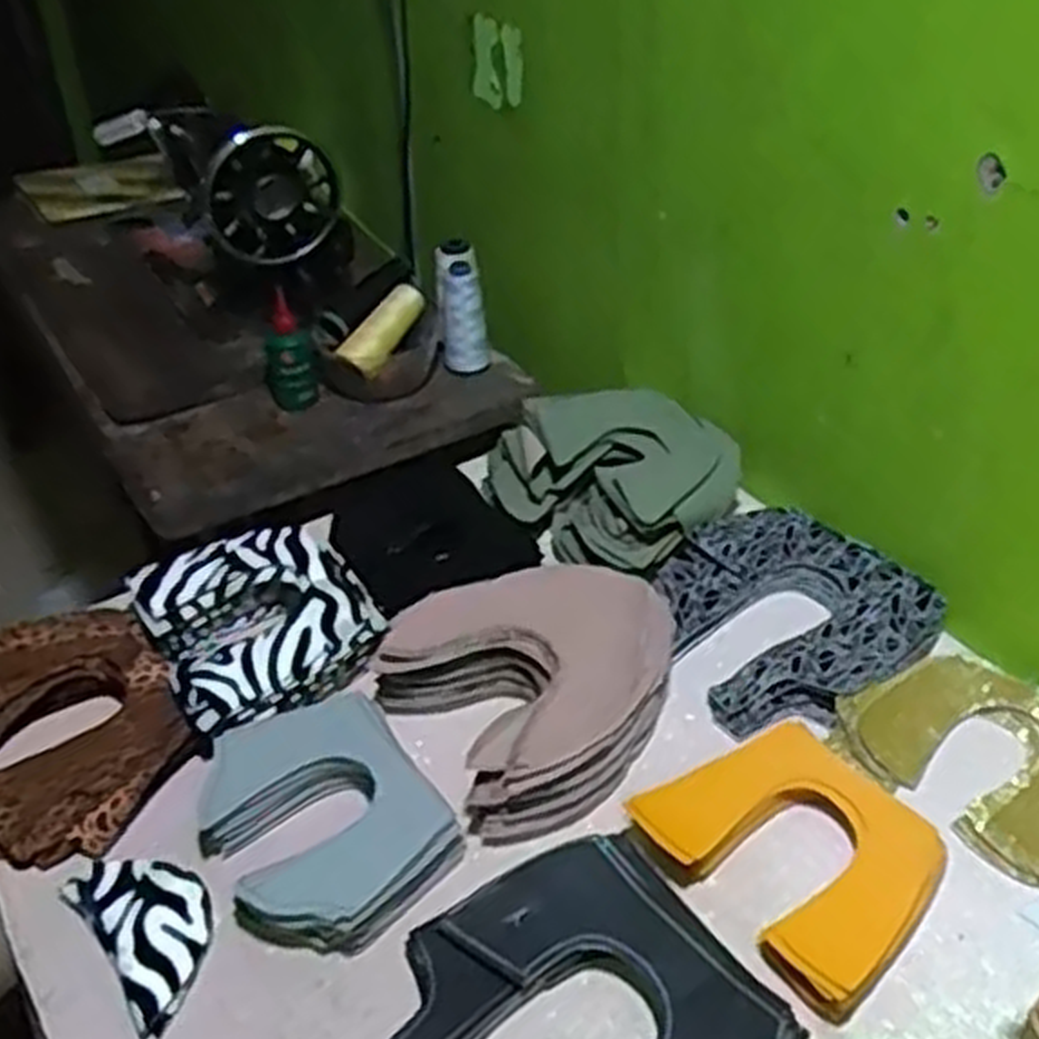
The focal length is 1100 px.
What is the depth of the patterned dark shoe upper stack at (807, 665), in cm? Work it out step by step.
Edge pixels: (722, 730), (929, 584)
Physical size ≈ 18.4 cm
Size in pixels = sqrt((929 - 722)^2 + (730 - 584)^2) = 253 px
Depth = focal length * physical size / size in pixels = 1100 * 18.4 / 253 = 80.0 cm
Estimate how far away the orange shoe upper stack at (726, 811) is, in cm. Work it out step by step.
Edge pixels: (635, 794), (853, 1014)
Physical size ≈ 17.9 cm
Size in pixels = sqrt((853 - 635)^2 + (1014 - 794)^2) = 310 px
Depth = focal length * physical size / size in pixels = 1100 * 17.9 / 310 = 63.5 cm
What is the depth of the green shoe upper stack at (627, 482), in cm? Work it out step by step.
Edge pixels: (483, 482), (741, 482)
Physical size ≈ 21.1 cm
Size in pixels = 741 - 483 = 258 px
Depth = focal length * physical size / size in pixels = 1100 * 21.1 / 258 = 90.0 cm
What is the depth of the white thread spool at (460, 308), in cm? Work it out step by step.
Edge pixels: (452, 240), (470, 376)
Physical size ≈ 14.0 cm
Size in pixels = sqrt((470 - 452)^2 + (376 - 240)^2) = 137 px
Depth = focal length * physical size / size in pixels = 1100 * 14.0 / 137 = 112.4 cm
